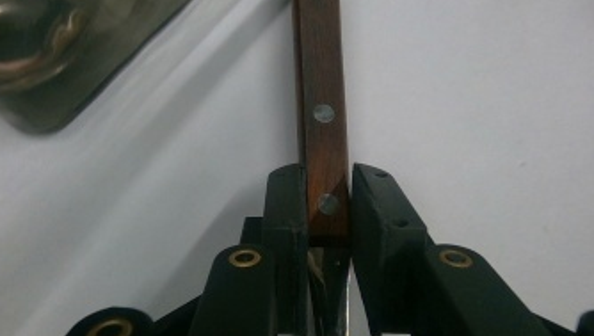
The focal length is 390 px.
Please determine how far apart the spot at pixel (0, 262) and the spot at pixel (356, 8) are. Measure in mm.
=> The distance is about 143 mm.
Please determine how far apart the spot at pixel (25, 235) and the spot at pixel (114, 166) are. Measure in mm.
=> The distance is about 31 mm.
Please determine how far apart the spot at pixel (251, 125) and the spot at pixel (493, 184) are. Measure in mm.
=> The distance is about 80 mm.
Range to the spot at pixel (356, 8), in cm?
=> Around 14.7 cm.
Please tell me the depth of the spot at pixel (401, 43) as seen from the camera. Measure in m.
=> 0.142 m or so.
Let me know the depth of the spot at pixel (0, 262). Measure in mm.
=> Close to 106 mm.
